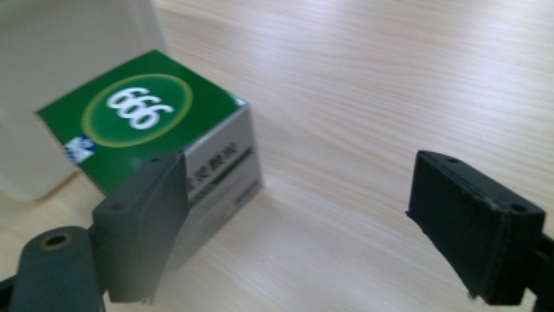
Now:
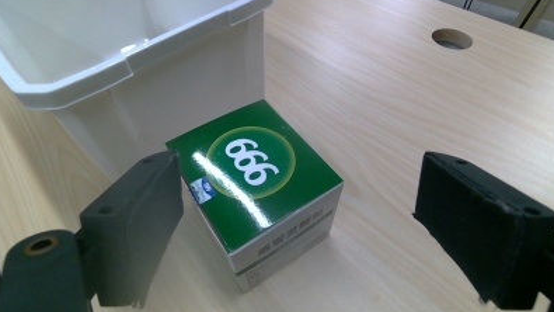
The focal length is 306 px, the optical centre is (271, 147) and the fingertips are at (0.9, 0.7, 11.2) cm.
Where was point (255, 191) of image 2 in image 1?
[144, 134]
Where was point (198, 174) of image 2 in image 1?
[75, 133]
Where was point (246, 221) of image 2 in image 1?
[134, 167]
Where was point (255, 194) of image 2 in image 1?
[145, 138]
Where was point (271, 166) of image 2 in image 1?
[163, 107]
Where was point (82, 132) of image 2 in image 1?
out of view
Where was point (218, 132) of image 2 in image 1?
[98, 88]
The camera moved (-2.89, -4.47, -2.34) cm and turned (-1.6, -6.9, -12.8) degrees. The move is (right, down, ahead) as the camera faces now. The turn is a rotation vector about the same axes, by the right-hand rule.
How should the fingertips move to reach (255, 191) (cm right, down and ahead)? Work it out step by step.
In image 1: (144, 134)
Lens distortion: small
Without the rotation = (144, 134) rotated by (1.6, 6.9, 12.8) degrees = (191, 103)
Parallax in y = 103 − 191 = -88 px
Pixels from centre = 103 − 147 = -44 px
Depth = (focal length × move down − pixels from centre × move ahead) / parallax = (306 × (-4.47) − (-44) × (-2.34)) / (-88) = (-1367.82 − 102.96) / (-88) = -1470.78 / (-88) = 16.7 cm
Right of the camera = (x − centre x) × depth / focal length = (255 − 271) × 16.7 / 306 = -0.9 cm
Down from the camera = (y − centre y) × depth / focal length = (191 − 147) × 16.7 / 306 = 2.4 cm
From the fingertips = (right, down, depth) − fingertips = (-0.9, 2.4, 16.7) − (0.9, 0.7, 11.2) = (-1.8, 1.7, 5.5) cm
If I closed now, would that point be between the fingertips? no
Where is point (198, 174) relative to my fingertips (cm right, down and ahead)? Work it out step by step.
In image 1: (75, 133)
Lens distortion: small
Without the rotation = (75, 133) rotated by (1.6, 6.9, 12.8) degrees = (131, 89)
Parallax in y = 89 − 174 = -85 px
Pixels from centre = 89 − 147 = -58 px
Depth = (focal length × move down − pixels from centre × move ahead) / parallax = (306 × (-4.47) − (-58) × (-2.34)) / (-85) = (-1367.82 − 135.72) / (-85) = -1503.54 / (-85) = 17.7 cm
Right of the camera = (x − centre x) × depth / focal length = (198 − 271) × 17.7 / 306 = -4.2 cm
Down from the camera = (y − centre y) × depth / focal length = (174 − 147) × 17.7 / 306 = 1.6 cm
From the fingertips = (right, down, depth) − fingertips = (-4.2, 1.6, 17.7) − (0.9, 0.7, 11.2) = (-5.1, 0.9, 6.5) cm
If I closed now, would that point be between the fingertips? no
